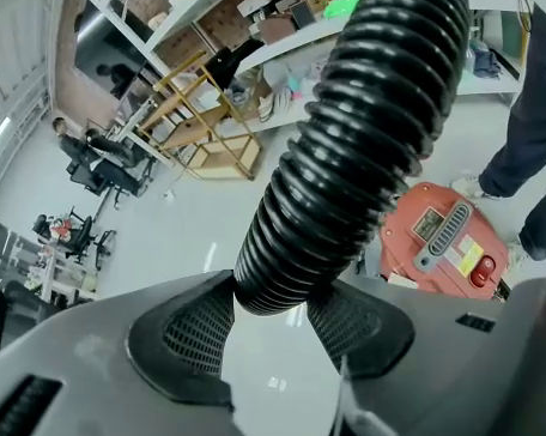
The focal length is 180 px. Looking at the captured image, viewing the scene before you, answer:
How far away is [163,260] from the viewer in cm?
136.2

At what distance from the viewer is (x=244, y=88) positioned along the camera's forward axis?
0.973 m

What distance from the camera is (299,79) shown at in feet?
3.155

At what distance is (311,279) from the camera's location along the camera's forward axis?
0.091 meters

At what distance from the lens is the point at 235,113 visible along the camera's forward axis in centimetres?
98.2

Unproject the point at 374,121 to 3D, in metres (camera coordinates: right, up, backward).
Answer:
(0.037, 0.033, -0.054)

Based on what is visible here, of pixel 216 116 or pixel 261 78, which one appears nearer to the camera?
pixel 216 116

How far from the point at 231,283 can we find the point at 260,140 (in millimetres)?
1374

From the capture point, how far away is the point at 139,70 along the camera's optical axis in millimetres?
1047

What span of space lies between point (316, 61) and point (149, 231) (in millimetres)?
2173

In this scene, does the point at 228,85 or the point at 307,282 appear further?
the point at 228,85

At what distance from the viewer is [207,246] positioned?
1166 mm

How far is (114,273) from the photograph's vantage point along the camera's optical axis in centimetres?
179.7

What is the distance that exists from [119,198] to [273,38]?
3844 millimetres

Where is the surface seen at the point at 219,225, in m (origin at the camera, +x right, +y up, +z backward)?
(-0.349, -0.057, -1.178)

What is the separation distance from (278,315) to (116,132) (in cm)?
333.6

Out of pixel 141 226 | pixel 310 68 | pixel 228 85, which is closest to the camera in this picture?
pixel 228 85
